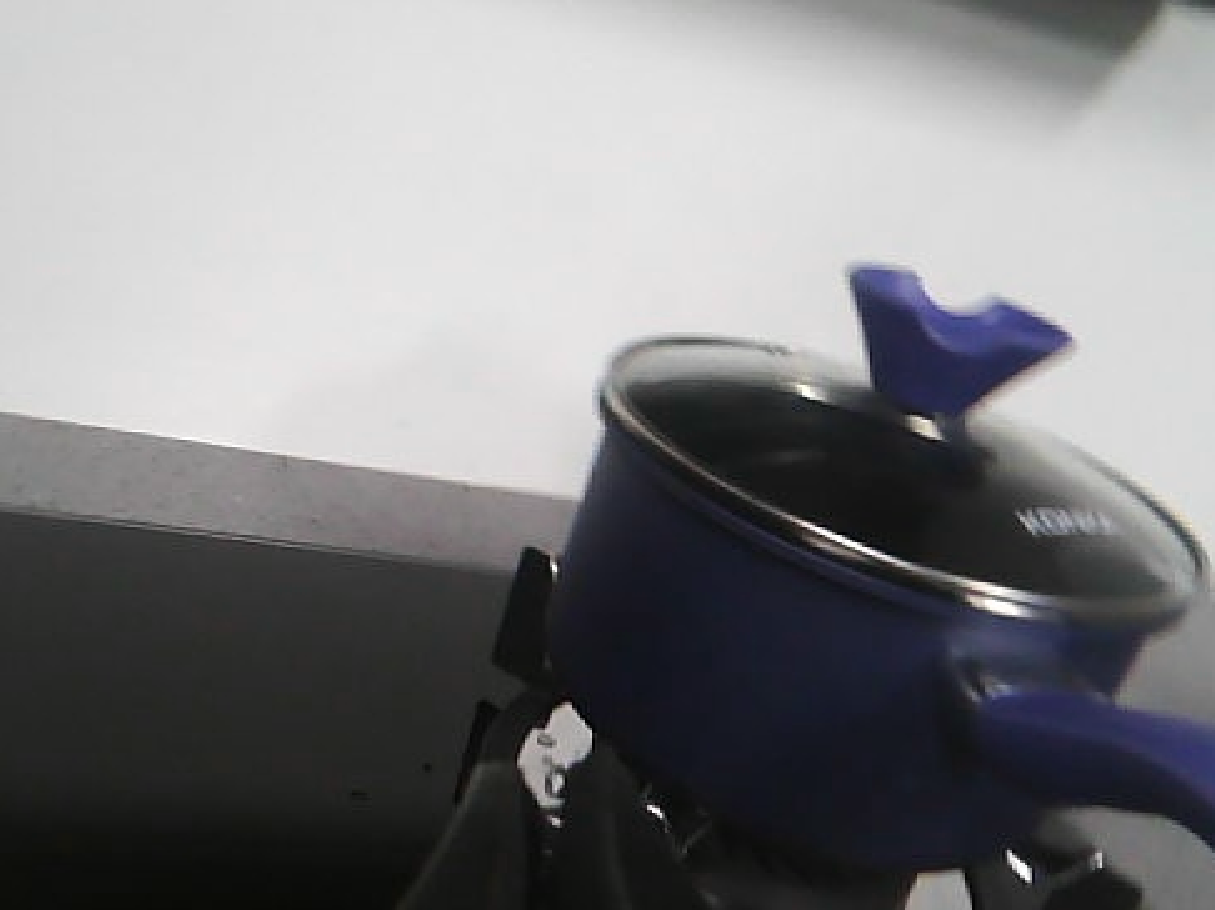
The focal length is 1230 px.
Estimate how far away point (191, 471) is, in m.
0.545
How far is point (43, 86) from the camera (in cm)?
48.7
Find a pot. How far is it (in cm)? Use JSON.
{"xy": [856, 613], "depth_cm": 27.7}
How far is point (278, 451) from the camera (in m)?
0.583
